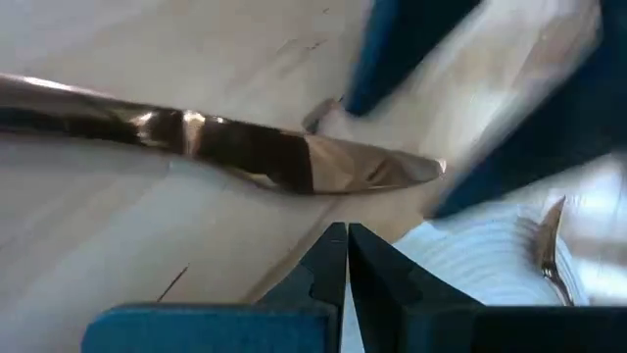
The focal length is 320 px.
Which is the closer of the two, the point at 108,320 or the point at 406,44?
the point at 108,320

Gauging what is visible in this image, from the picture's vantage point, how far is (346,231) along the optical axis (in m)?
0.10

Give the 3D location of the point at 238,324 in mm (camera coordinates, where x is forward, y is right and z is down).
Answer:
(35, -9, 16)

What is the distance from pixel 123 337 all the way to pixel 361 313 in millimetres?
64

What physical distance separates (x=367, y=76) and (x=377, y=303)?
2.49 inches

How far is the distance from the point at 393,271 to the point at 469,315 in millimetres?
33

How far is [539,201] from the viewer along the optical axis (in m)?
0.19

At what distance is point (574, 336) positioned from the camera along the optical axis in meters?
0.04

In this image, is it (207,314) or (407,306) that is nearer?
(207,314)

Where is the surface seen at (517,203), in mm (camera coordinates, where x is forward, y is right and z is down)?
(179, 115, 13)

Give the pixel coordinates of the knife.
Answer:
(226, 142)

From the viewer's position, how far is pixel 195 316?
0.113 feet

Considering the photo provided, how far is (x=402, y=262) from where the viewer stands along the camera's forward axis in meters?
0.07

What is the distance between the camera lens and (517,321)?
35 millimetres

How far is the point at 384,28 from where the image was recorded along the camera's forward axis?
0.290 ft

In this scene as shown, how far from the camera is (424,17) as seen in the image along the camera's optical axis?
87 mm

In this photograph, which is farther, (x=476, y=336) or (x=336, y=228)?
(x=336, y=228)
